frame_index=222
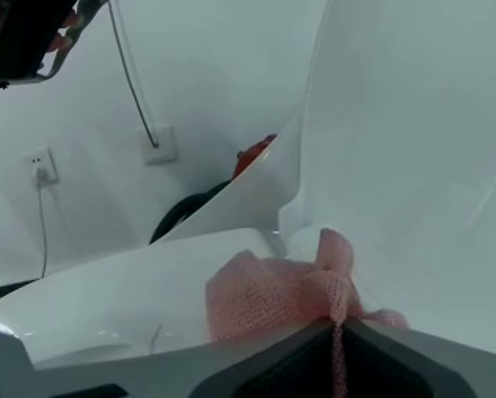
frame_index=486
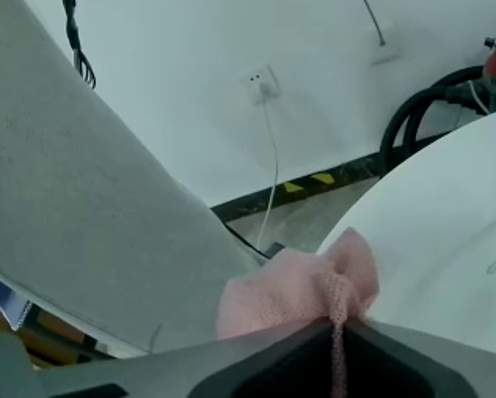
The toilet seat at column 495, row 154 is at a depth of 96 mm.
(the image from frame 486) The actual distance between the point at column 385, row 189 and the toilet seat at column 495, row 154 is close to 81 mm.
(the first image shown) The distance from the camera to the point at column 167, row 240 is 224 mm.
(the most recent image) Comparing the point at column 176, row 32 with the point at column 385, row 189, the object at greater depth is the point at column 176, row 32.
